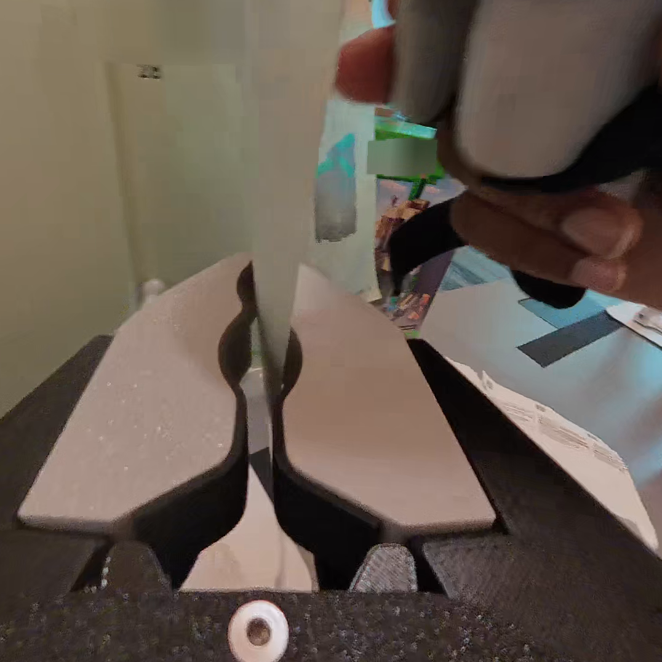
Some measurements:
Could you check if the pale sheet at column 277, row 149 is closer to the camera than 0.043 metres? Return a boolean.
false

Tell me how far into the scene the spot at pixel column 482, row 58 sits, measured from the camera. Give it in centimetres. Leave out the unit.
8.9

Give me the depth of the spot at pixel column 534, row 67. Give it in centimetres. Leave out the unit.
8.9

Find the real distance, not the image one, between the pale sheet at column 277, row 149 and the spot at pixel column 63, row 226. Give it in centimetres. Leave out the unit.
11.0

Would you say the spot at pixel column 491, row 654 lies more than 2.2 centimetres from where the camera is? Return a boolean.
true

